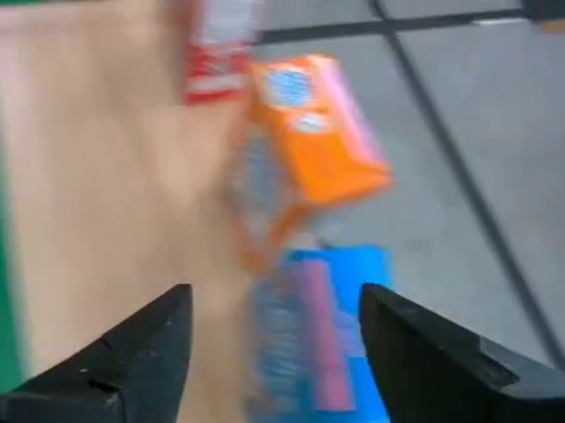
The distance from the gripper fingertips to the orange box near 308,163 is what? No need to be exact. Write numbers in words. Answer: Ninety-two millimetres
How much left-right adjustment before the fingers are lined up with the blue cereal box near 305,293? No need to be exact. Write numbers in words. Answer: Right: thirteen millimetres
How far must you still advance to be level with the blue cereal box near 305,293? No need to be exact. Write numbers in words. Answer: Fifty-five millimetres
